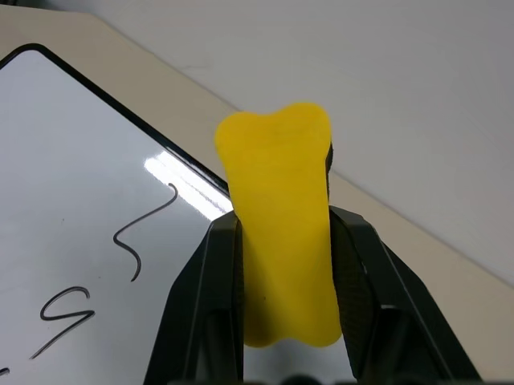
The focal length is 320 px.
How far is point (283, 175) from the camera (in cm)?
8.8
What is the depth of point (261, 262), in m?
0.089
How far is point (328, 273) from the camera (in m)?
0.088
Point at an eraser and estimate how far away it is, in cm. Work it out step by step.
Pixel: (281, 233)
Opposite edges: (272, 113), (282, 338)
Span in pixels = sqrt((282 - 272)^2 + (338 - 113)^2) = 225 px
True span ≈ 6.6 cm
Distance from the camera = focal length * true span / span in pixels = 320 * 6.6 / 225 = 9.4 cm
